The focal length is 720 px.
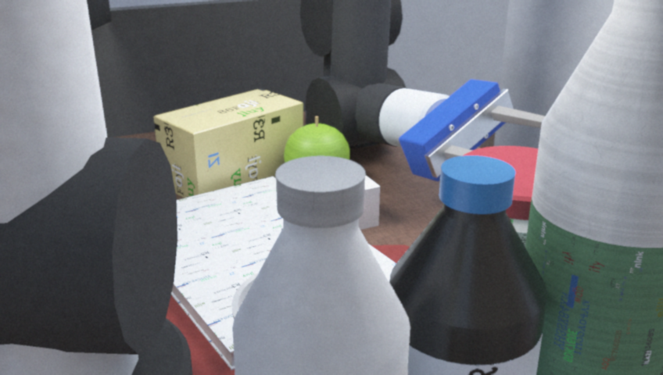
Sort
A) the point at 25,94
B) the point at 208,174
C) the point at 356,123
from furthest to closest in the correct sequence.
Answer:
the point at 356,123 > the point at 208,174 > the point at 25,94

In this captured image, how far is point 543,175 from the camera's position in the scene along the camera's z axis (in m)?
0.315

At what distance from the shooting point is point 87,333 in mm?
327

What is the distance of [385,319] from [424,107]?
0.431 meters

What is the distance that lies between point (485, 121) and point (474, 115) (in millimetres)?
14

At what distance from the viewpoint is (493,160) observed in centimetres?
30.1

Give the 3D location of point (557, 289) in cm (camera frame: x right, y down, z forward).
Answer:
(10.1, 4.6, 31.9)

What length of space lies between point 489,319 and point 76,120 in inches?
7.76

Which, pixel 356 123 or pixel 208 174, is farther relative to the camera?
pixel 356 123

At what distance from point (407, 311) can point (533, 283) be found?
5.4 centimetres

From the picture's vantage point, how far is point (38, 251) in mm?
311

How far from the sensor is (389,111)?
2.255 feet

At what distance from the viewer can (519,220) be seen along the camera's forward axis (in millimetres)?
407

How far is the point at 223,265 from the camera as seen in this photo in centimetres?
54.2

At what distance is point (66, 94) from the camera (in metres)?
0.310

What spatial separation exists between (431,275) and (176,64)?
72.4 cm

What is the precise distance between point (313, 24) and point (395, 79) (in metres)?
0.108

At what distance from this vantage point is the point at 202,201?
64.2 centimetres

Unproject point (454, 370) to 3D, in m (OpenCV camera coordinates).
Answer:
(0.051, 0.075, 0.294)

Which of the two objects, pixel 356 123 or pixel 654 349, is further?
pixel 356 123

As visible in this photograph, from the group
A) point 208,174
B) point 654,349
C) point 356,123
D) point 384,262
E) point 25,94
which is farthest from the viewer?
point 356,123

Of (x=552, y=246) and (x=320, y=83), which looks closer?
(x=552, y=246)

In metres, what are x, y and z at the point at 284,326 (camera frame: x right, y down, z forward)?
(-0.015, 0.046, 0.238)
